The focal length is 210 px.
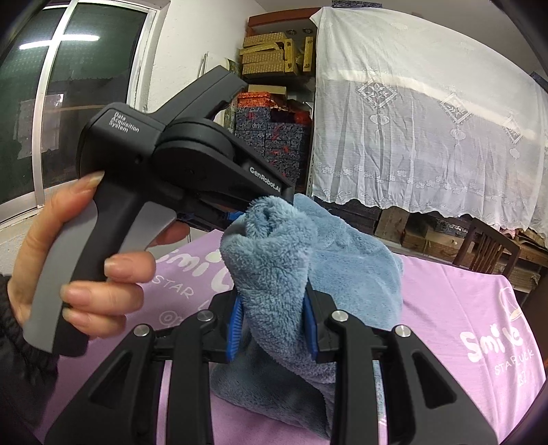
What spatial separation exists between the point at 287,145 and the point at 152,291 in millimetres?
1164

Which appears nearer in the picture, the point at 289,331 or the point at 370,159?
the point at 289,331

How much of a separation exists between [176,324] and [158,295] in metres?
0.07

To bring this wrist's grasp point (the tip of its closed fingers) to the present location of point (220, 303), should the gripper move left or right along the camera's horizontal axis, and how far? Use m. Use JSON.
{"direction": "left", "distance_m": 0.024}

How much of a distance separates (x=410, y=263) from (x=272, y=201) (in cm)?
49.9

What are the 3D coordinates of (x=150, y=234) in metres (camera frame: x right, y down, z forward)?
(-0.066, 0.006, 0.102)

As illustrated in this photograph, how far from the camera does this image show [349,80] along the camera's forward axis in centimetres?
79.9

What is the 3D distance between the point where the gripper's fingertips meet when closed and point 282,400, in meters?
0.13

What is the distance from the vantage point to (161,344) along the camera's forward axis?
0.206ft

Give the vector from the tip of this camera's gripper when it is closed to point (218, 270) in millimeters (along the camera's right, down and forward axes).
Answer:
(-94, 45, 224)

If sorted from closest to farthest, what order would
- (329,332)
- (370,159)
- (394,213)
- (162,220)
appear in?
(329,332) < (162,220) < (370,159) < (394,213)

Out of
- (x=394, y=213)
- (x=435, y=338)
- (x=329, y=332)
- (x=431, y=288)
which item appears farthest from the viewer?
(x=394, y=213)

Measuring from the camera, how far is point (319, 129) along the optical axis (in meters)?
0.95

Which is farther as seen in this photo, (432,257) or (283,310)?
(432,257)

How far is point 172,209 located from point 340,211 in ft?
3.73

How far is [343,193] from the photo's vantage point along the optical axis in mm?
1003

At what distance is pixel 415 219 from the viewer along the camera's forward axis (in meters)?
1.03

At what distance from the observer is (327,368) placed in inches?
3.43

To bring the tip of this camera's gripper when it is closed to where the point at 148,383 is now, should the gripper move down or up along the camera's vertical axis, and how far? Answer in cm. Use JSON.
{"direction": "down", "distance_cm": 1.8}

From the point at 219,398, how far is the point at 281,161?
128.0 cm

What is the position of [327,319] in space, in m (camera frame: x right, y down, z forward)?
(0.023, 0.038, 0.077)

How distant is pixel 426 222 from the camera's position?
3.085 feet

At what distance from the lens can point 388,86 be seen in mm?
727

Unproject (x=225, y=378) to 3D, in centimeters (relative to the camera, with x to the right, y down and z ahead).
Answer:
(-4.5, 15.3, 16.3)

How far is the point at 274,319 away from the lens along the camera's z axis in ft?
0.29

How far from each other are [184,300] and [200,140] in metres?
0.26

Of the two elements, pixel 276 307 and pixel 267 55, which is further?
pixel 267 55
